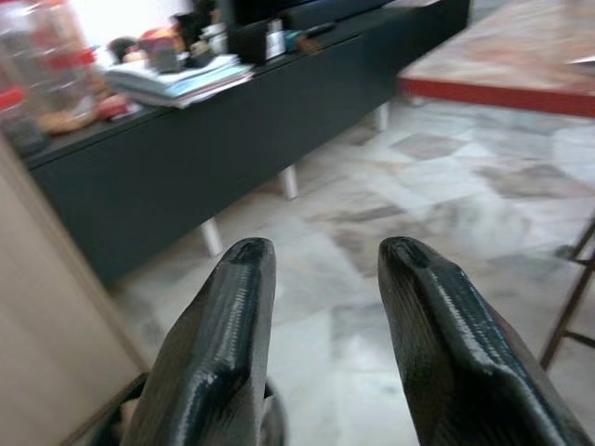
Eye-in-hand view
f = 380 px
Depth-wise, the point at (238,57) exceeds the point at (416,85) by 68.6 centimeters.
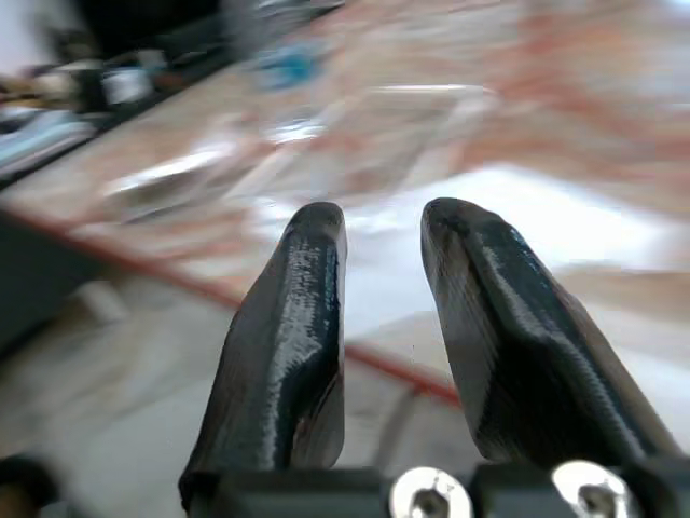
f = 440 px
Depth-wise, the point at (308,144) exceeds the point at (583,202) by 11.0 centimeters.
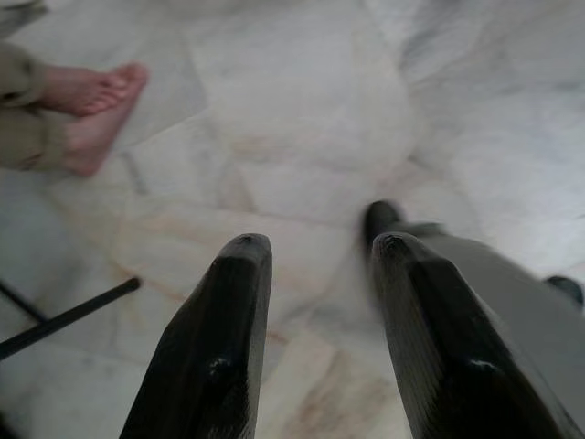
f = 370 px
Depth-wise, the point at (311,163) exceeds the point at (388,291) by 57.6 centimeters.
